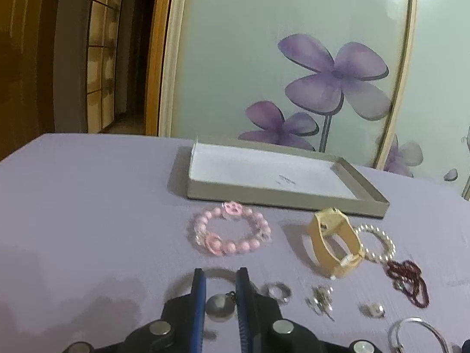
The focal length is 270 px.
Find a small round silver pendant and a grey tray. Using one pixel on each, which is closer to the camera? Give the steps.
Small round silver pendant: pixel (219, 306), depth ≈ 11.5 cm
Grey tray: pixel (278, 179), depth ≈ 40.9 cm
Comparison: 11.5 < 40.9
Closer to the camera: small round silver pendant
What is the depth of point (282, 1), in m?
0.609
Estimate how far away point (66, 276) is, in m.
0.192
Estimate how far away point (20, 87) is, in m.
1.048
